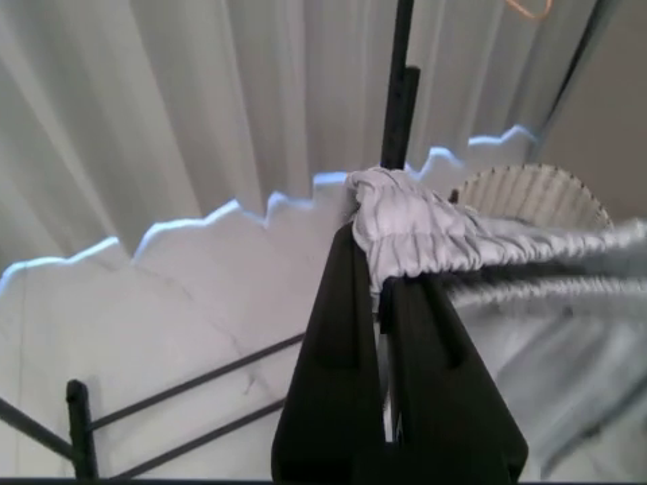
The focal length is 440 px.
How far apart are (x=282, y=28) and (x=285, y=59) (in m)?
0.078

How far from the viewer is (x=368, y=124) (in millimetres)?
1422

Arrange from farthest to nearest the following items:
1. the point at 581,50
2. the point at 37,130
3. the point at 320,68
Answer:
the point at 581,50 > the point at 320,68 > the point at 37,130

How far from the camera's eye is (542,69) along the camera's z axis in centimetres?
154.9

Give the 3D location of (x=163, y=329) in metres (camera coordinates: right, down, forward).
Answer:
(-0.429, 0.235, 1.183)

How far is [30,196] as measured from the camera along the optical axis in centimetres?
116.5

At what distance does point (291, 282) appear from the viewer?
4.215 ft

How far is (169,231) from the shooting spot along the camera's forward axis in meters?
1.425

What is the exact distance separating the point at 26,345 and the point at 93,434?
34.1 centimetres

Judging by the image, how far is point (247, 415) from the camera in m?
1.020

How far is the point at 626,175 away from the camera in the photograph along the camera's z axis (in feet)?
4.296

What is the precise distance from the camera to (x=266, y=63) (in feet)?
3.766

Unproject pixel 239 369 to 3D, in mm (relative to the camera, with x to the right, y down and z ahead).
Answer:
(-210, 321, 1100)

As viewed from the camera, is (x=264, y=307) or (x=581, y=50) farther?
(x=581, y=50)

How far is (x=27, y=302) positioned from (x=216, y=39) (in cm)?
89.9

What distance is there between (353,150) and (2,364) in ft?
3.855

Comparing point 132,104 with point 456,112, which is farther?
point 456,112

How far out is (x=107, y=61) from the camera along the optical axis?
102.0 cm

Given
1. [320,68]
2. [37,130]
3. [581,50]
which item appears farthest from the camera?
[581,50]

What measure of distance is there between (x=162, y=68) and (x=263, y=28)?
0.266m

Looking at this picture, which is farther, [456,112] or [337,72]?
[456,112]

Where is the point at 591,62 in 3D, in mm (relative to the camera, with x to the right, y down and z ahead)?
(831, -559, 1322)

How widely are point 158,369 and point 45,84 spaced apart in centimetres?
71.7
